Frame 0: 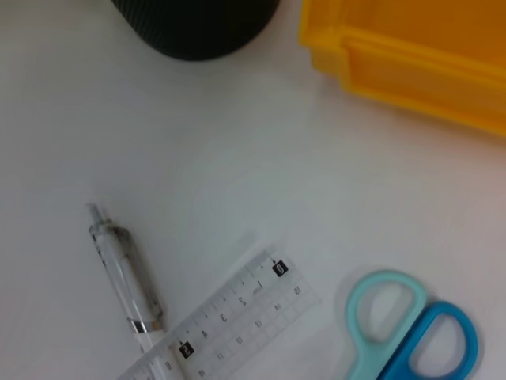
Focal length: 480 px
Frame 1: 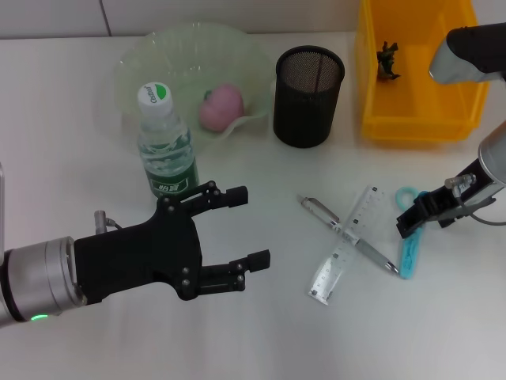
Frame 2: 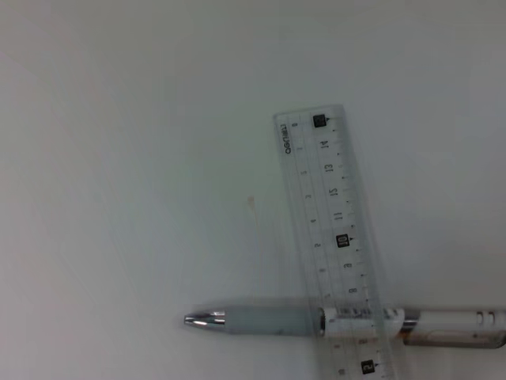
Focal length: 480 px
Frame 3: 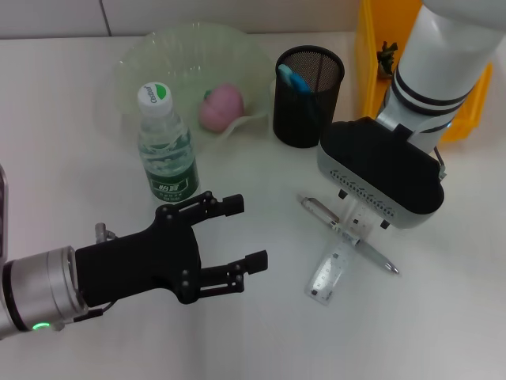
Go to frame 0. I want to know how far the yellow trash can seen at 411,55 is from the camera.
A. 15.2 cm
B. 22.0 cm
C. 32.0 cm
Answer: A.
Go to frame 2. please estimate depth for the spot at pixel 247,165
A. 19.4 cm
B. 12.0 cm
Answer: A.
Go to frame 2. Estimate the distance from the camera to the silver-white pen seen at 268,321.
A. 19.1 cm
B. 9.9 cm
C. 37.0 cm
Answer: A.
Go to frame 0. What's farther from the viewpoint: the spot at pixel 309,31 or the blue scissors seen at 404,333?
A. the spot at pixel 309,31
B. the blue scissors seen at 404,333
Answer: B.
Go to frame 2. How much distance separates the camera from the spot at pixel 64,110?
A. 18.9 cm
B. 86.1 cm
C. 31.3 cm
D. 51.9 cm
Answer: A.
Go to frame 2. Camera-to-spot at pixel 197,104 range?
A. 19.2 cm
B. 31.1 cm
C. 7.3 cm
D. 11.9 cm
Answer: A.
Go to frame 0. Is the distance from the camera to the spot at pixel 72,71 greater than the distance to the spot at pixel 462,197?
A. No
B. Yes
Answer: B.
